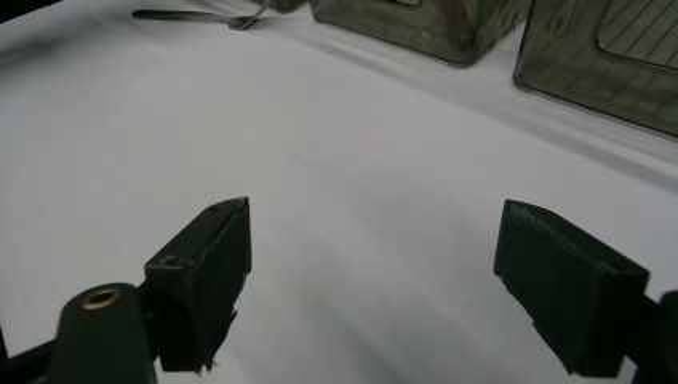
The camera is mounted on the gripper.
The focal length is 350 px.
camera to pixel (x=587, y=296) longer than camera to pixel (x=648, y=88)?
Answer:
no
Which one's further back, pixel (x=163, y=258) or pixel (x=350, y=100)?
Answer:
pixel (x=350, y=100)
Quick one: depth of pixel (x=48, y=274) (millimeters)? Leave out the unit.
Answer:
167
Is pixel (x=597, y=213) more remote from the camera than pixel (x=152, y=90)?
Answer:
no
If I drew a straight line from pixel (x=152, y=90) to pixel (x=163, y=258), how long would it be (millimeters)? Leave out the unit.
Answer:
244
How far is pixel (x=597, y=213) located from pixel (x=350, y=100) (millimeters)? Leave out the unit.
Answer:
138
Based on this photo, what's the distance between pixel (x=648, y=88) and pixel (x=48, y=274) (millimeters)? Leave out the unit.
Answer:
291
